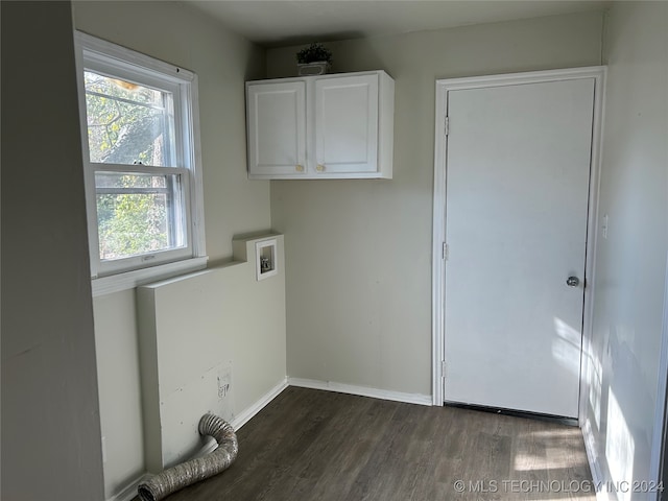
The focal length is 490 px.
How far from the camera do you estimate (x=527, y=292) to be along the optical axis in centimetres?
309

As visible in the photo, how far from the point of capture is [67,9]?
0.60 m

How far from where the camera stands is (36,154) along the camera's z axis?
0.57 metres

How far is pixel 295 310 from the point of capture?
146 inches

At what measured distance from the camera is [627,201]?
2.07 metres

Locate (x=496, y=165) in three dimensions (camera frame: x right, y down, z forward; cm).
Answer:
(101, -53, 307)

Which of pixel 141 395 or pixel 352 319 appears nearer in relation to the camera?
pixel 141 395

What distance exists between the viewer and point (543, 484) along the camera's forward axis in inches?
97.7

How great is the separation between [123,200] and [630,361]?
7.56ft

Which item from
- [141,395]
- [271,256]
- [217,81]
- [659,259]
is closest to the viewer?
[659,259]

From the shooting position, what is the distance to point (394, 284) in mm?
3412

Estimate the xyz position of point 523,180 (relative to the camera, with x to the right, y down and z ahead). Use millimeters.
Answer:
(1156, -430, 3020)

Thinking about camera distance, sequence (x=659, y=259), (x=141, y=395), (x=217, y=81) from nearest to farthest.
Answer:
(x=659, y=259) < (x=141, y=395) < (x=217, y=81)

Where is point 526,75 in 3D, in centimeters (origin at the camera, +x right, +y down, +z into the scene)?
(114, -104, 294)

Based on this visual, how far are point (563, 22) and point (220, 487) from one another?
318 cm

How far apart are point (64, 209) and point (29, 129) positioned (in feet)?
0.32

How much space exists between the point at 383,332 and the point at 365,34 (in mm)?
2001

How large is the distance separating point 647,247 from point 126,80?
232cm

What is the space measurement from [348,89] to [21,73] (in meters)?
2.66

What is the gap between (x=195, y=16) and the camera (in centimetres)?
276

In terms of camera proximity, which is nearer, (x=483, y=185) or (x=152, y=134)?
(x=152, y=134)

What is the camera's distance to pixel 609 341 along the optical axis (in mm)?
2324
